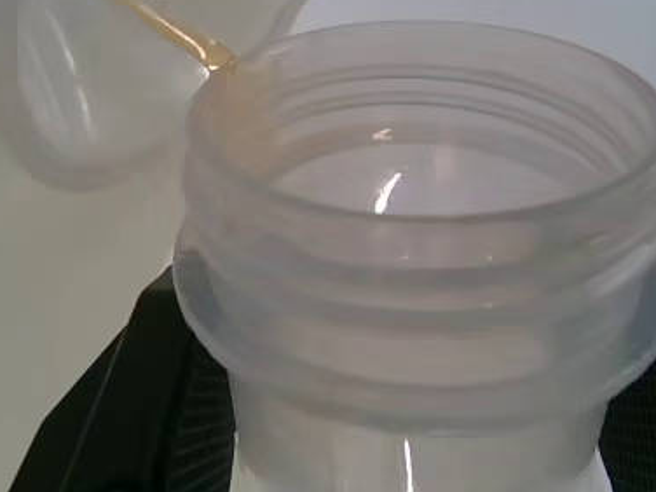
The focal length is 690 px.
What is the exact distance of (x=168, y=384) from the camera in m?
0.065

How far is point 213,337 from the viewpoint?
0.232 feet

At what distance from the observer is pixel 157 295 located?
0.074 metres

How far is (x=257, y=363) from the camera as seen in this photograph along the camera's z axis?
0.071 metres

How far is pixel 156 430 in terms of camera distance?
63 mm

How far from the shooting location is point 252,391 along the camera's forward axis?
7.3 centimetres
